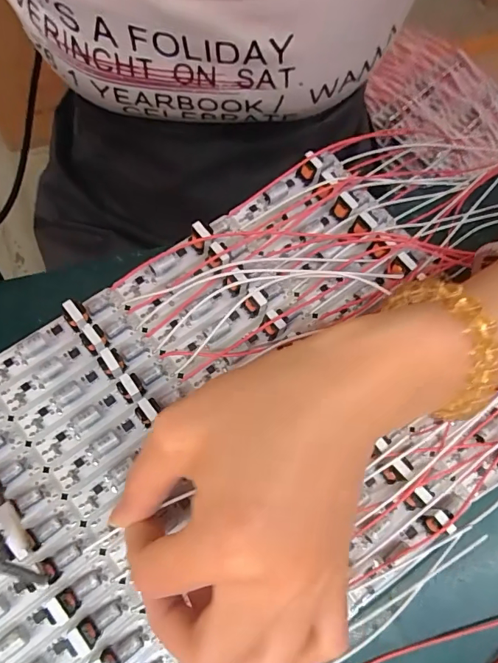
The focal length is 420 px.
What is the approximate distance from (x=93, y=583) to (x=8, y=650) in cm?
3.9

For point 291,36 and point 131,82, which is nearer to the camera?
point 291,36

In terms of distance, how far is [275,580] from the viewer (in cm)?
11.1

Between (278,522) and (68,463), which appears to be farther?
(68,463)

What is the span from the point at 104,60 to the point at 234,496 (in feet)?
0.868

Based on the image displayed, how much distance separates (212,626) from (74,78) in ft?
1.027

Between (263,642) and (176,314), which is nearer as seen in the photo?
(263,642)

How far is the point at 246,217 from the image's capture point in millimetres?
247

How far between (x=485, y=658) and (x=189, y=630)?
0.139 metres

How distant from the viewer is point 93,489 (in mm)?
174

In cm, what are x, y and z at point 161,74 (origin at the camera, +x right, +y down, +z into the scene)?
(-5.5, -14.4, 27.4)

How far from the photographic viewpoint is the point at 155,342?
0.208m

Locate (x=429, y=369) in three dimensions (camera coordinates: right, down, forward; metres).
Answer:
(0.061, 0.016, 0.151)

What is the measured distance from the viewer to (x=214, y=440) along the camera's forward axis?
0.124m

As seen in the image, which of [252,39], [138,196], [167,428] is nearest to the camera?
[167,428]

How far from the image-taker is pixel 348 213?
0.818ft

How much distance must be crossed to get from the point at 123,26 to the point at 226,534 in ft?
0.860

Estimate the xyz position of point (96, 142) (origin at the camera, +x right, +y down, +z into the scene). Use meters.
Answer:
(-0.139, -0.159, 0.396)

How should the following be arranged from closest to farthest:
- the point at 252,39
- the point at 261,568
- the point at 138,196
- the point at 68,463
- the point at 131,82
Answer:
the point at 261,568 < the point at 68,463 < the point at 252,39 < the point at 131,82 < the point at 138,196

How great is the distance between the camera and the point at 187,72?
27.3 centimetres

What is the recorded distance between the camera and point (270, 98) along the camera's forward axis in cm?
29.1

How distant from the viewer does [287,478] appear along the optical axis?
4.68 inches
